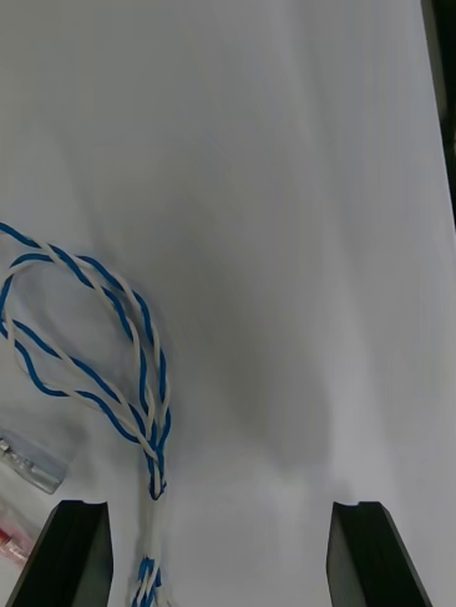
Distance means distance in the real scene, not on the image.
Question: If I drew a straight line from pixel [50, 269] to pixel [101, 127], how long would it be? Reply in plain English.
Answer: Best guess: 0.030 metres.

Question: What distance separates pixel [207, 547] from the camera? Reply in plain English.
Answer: Depth: 0.125 metres.

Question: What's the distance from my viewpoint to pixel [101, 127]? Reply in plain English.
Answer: The camera is 0.088 metres from pixel [101, 127].

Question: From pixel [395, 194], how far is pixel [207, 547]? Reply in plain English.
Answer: The distance is about 0.095 metres.

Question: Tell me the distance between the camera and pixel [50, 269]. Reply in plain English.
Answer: Pixel [50, 269] sits about 0.097 metres away.

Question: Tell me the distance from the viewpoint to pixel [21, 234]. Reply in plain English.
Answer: Somewhere near 0.095 metres.

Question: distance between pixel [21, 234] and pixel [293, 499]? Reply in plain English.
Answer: Best guess: 0.087 metres.

